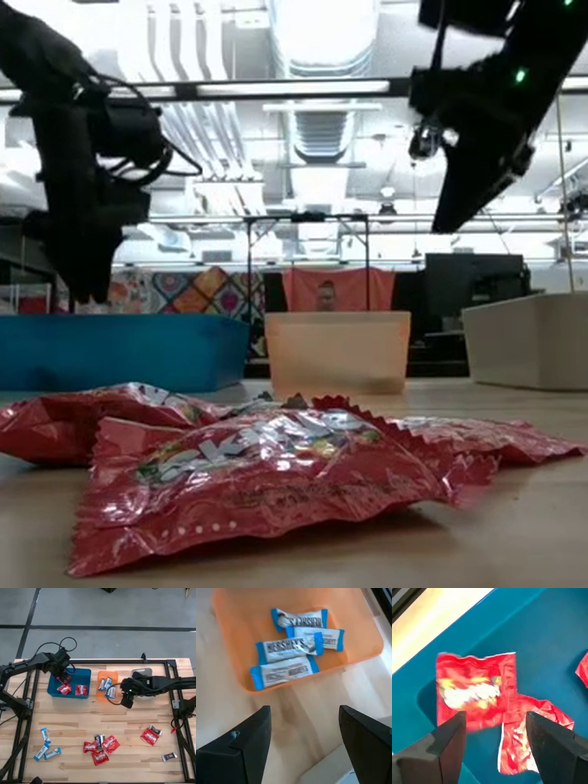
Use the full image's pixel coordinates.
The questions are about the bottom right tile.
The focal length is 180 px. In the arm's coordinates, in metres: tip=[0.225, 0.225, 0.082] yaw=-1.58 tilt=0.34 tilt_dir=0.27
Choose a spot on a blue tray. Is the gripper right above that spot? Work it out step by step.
Blue tray: at (566, 620)
Spot straight below the gripper: (497, 703)
Error right in the picture ≈ 0.071 m
Error up in the picture ≈ 0.086 m
Picture right, in the arm's axes = (cos(yaw), sin(yaw)) = (cos(-1.58), sin(-1.58)) = (-0.009, -1.000)
Picture up, in the arm's axes = (-sin(yaw), cos(yaw)) = (1.000, -0.009)
Move = error right × picture right + error up × picture up = 0.071 × (-0.009, -1.000) + 0.086 × (1.000, -0.009) = (0.085, -0.072) m
Target = tip + move = (0.225, 0.225) + (0.085, -0.072) = (0.310, 0.153) m
Distance to move = √(0.085² + (-0.072)²) = 0.111 m
Lined up (within 0.02 m)? 0.111 ≥ 0.02, so no
